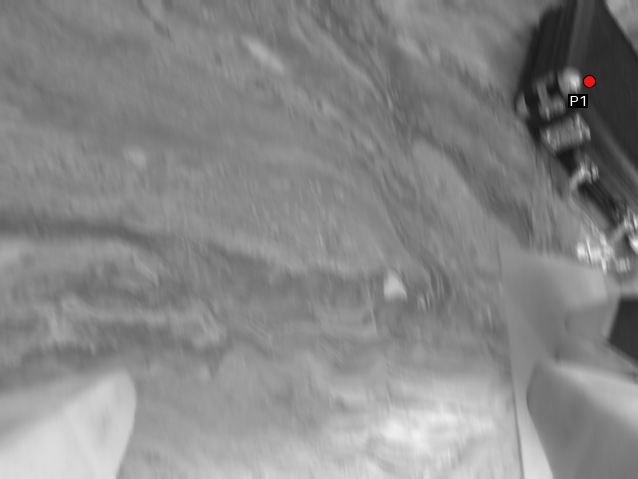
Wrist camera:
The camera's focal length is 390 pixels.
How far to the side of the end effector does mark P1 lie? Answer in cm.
right 25.8 cm
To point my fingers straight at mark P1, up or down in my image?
up
